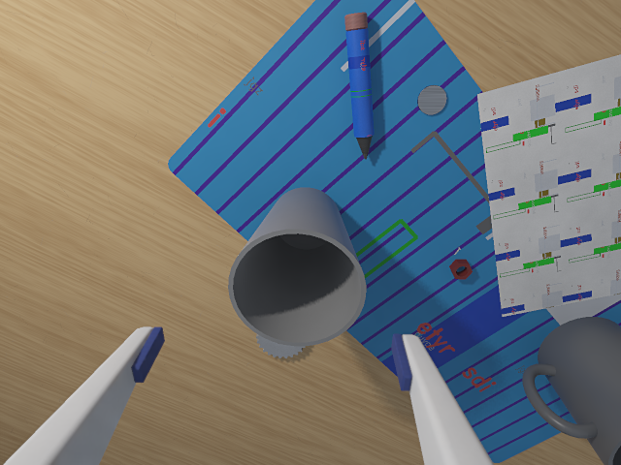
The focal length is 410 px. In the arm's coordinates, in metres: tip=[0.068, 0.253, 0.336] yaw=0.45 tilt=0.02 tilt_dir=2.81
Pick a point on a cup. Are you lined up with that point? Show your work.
Cup: at (299, 273)
Spot straight below the gripper: (310, 145)
Offset right in the picture ≈ -0.005 m
Offset up in the picture ≈ -0.096 m
Picture right, in the arm's axes = (cos(yaw), sin(yaw)) = (cos(0.45), sin(0.45)) = (0.900, 0.435)
Picture up, in the arm's axes = (-sin(yaw), cos(yaw)) = (-0.435, 0.900)
Move = offset right × picture right + offset up × picture up = -0.005 × (0.900, 0.435) + (-0.096) × (-0.435, 0.900) = (0.037, -0.089) m
New position = tip + move = (0.068, 0.253) + (0.037, -0.089) = (0.105, 0.164) m
Distance to move = √(0.037² + (-0.089)²) = 0.096 m
Lined up (within 0.02 m)? 0.096 ≥ 0.02, so no
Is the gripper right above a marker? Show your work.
Marker: at (360, 78)
Spot straight below the gripper: (310, 145)
Offset right in the picture ≈ 0.035 m
Offset up in the picture ≈ 0.052 m
Picture right, in the arm's axes = (cos(yaw), sin(yaw)) = (cos(0.45), sin(0.45)) = (0.900, 0.435)
Picture up, in the arm's axes = (-sin(yaw), cos(yaw)) = (-0.435, 0.900)
Move = offset right × picture right + offset up × picture up = 0.035 × (0.900, 0.435) + 0.052 × (-0.435, 0.900) = (0.009, 0.062) m
New position = tip + move = (0.068, 0.253) + (0.009, 0.062) = (0.077, 0.315) m
Distance to move = √(0.009² + 0.062²) = 0.063 m
Lined up (within 0.02 m)? 0.063 ≥ 0.02, so no
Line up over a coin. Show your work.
Coin: at (432, 100)
Spot straight below the gripper: (310, 145)
Offset right in the picture ≈ 0.091 m
Offset up in the picture ≈ 0.037 m
Picture right, in the arm's axes = (cos(yaw), sin(yaw)) = (cos(0.45), sin(0.45)) = (0.900, 0.435)
Picture up, in the arm's axes = (-sin(yaw), cos(yaw)) = (-0.435, 0.900)
Move = offset right × picture right + offset up × picture up = 0.091 × (0.900, 0.435) + 0.037 × (-0.435, 0.900) = (0.066, 0.073) m
New position = tip + move = (0.068, 0.253) + (0.066, 0.073) = (0.134, 0.326) m
Distance to move = √(0.066² + 0.073²) = 0.098 m
Lined up to begin with (within 0.02 m)? 0.098 ≥ 0.02, so no
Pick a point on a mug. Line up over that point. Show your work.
Mug: at (583, 382)
Spot straight below the gripper: (310, 145)
Offset right in the picture ≈ 0.234 m
Offset up in the picture ≈ -0.178 m
Picture right, in the arm's axes = (cos(yaw), sin(yaw)) = (cos(0.45), sin(0.45)) = (0.900, 0.435)
Picture up, in the arm's axes = (-sin(yaw), cos(yaw)) = (-0.435, 0.900)
Move = offset right × picture right + offset up × picture up = 0.234 × (0.900, 0.435) + (-0.178) × (-0.435, 0.900) = (0.288, -0.058) m
New position = tip + move = (0.068, 0.253) + (0.288, -0.058) = (0.356, 0.195) m
Distance to move = √(0.288² + (-0.058)²) = 0.294 m
Lined up to begin with (within 0.02 m)? 0.294 ≥ 0.02, so no
